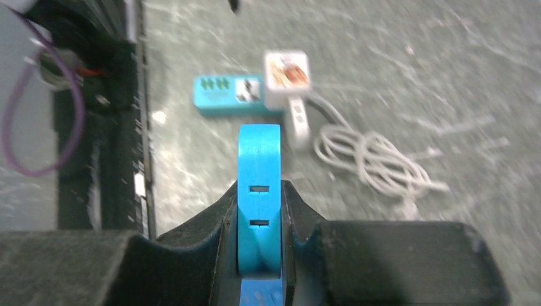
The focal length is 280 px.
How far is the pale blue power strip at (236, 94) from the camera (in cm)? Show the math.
Actual size ≈ 5.8 cm
Opposite edges: (236, 75), (237, 115)
Apparent size = √((237 − 236)² + (115 − 75)²) = 40 px
Depth = focal length × actual size ÷ apparent size = 280 × 5.8 ÷ 40 = 40.6 cm
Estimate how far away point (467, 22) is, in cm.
48.5
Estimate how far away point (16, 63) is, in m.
0.425
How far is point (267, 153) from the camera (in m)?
0.111
